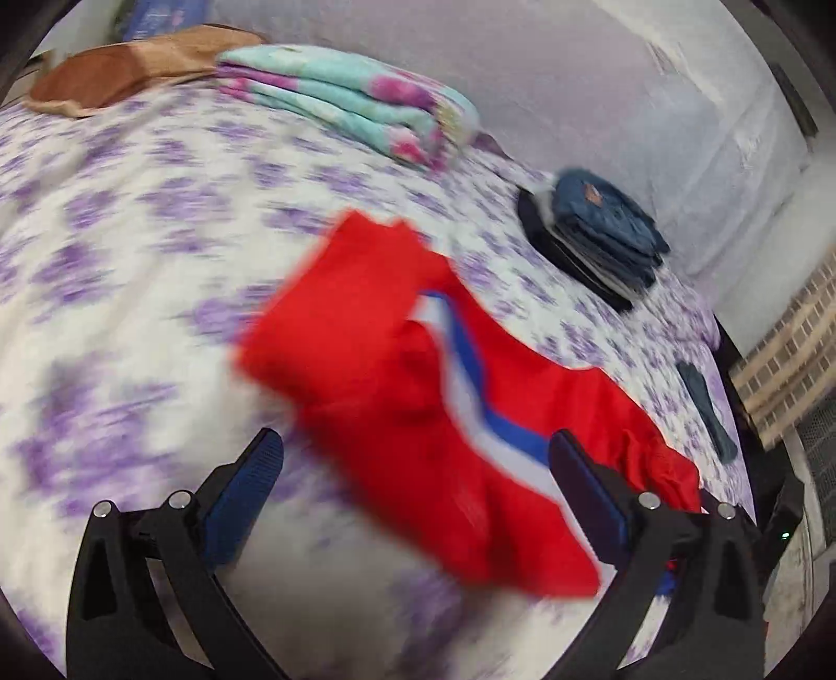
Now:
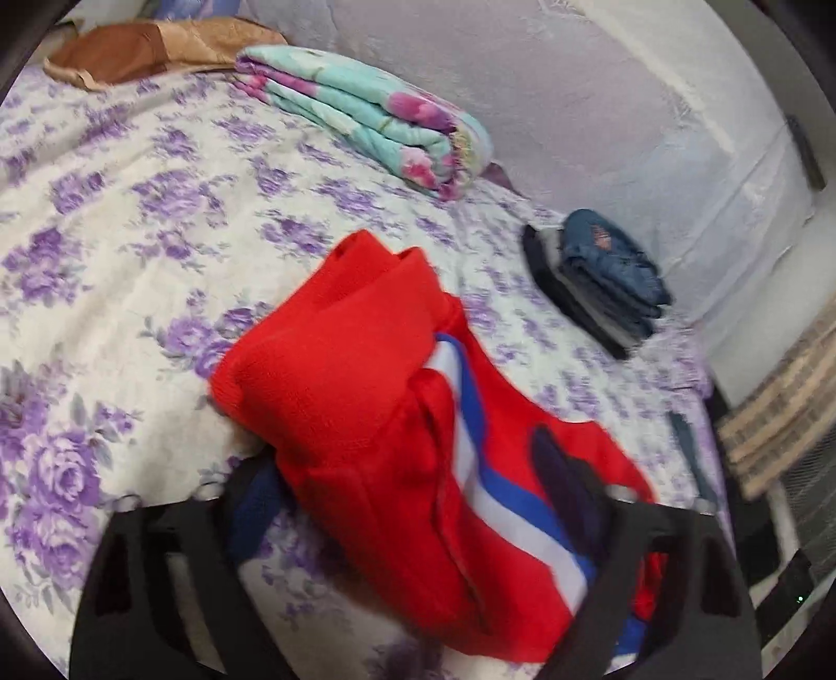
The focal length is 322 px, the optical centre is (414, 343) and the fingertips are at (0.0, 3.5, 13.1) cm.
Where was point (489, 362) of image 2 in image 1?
[488, 317]
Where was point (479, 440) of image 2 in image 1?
[479, 383]
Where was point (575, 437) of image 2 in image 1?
[578, 383]
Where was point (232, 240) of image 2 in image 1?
[242, 231]
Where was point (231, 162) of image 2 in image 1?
[229, 163]
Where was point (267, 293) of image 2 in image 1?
[279, 271]
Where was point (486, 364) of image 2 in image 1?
[482, 316]
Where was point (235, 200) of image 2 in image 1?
[239, 196]
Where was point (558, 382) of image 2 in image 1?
[560, 333]
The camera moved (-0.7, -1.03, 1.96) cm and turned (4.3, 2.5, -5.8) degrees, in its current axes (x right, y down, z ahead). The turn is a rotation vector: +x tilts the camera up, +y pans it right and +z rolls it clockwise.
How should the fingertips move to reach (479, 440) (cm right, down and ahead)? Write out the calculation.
Match in image 1: (479, 383)
Lens distortion: too large to triangulate
Depth ≈ 14.7 cm
Right of the camera ≈ 3.1 cm
Down from the camera ≈ 4.6 cm
From the fingertips = (right, down, depth) - fingertips = (3.1, 4.6, 14.7) - (0.0, 3.5, 13.1) = (3.1, 1.1, 1.6) cm
Between the fingers? maybe
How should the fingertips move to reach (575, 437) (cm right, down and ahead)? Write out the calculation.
Match in image 1: (578, 383)
Lens distortion: too large to triangulate
Depth ≈ 22.0 cm
Right of the camera ≈ 12.4 cm
Down from the camera ≈ 7.3 cm
From the fingertips = (right, down, depth) - fingertips = (12.4, 7.3, 22.0) - (0.0, 3.5, 13.1) = (12.4, 3.8, 8.9) cm
Between the fingers? no
